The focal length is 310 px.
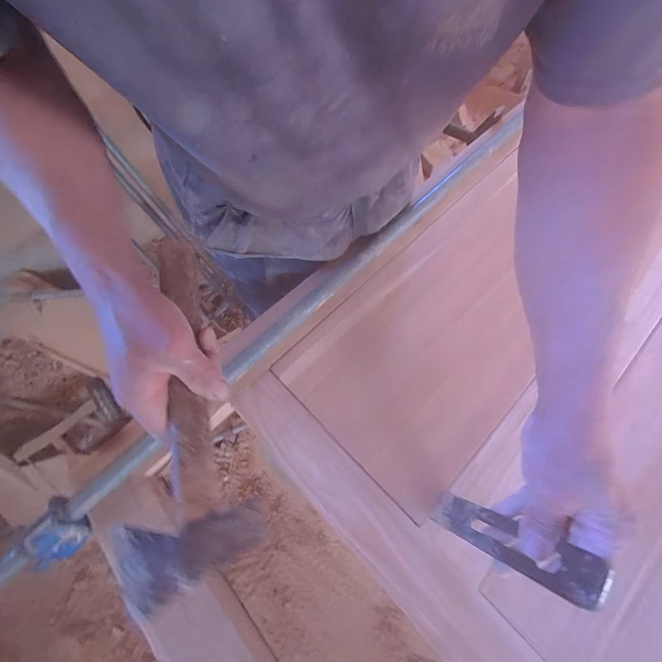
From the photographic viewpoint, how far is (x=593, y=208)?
0.751 ft

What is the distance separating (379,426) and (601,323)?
10.06 inches

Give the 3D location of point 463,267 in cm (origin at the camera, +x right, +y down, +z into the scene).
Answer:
(21.8, -10.6, 51.4)

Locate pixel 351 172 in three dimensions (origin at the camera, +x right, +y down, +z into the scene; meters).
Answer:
(0.021, -0.167, 0.328)

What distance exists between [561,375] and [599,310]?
5.6 centimetres

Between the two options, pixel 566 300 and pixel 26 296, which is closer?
pixel 566 300

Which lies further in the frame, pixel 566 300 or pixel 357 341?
pixel 357 341

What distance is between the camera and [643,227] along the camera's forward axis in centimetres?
21.7

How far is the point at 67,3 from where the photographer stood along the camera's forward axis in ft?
0.527

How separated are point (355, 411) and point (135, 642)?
3.828ft

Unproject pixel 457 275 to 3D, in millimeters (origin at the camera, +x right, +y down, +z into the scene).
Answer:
(207, -90, 508)

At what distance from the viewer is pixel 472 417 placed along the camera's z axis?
40.8cm

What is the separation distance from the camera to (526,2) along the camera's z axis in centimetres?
18.6

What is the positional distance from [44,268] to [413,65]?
1.443 metres

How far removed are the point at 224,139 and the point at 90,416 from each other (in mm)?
1248

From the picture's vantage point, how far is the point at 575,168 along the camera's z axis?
0.233m

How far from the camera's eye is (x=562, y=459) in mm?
236

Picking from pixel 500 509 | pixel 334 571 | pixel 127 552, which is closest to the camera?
pixel 127 552

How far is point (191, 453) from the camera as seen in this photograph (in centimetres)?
23.8

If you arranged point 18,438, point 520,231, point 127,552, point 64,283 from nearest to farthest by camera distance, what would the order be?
point 127,552, point 520,231, point 18,438, point 64,283

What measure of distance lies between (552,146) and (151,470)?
0.546 metres

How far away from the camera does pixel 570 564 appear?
232 mm
